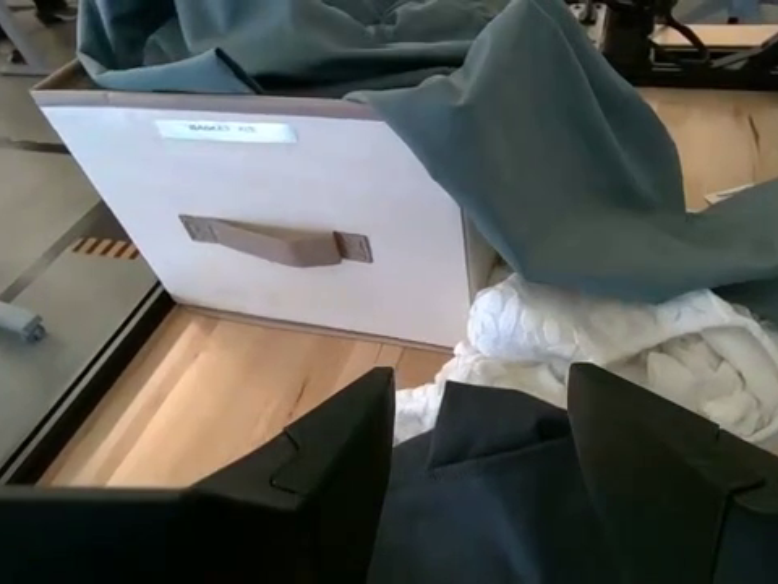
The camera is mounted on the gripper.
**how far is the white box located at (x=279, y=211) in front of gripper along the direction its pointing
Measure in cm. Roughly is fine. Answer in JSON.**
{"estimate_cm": 24}

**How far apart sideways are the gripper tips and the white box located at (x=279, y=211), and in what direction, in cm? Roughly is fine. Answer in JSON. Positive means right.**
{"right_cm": -11}

